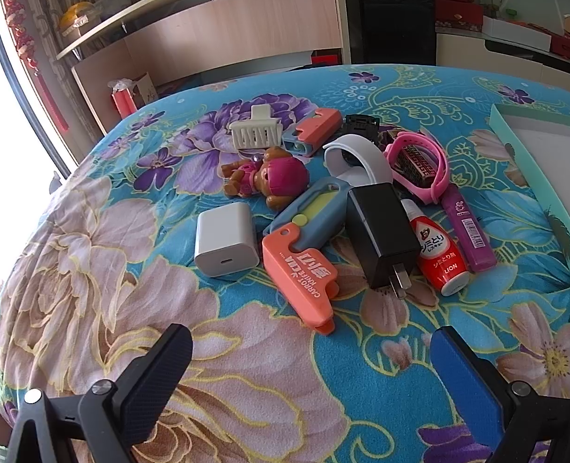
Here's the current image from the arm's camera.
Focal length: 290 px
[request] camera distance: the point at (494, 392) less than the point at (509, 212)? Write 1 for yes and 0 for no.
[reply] 1
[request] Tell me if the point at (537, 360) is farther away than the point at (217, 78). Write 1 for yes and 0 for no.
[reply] 0
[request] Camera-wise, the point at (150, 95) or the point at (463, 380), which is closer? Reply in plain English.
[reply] The point at (463, 380), by the look of it.
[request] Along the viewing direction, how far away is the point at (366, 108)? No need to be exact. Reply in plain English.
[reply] Roughly 31 centimetres from the viewpoint.
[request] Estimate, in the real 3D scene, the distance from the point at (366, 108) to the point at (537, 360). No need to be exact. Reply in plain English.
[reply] It comes to 31 centimetres.
